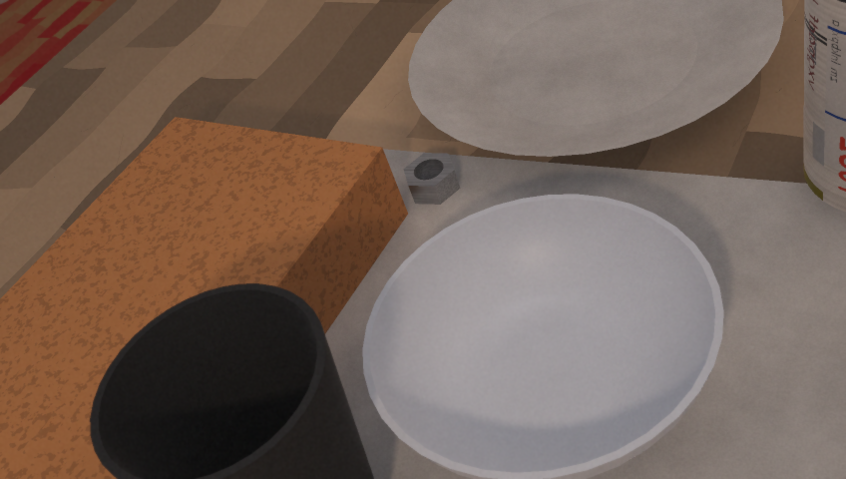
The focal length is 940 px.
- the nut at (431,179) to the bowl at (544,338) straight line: 0.12 m.
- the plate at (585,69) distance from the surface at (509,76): 0.05 m.
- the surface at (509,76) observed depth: 0.56 m.
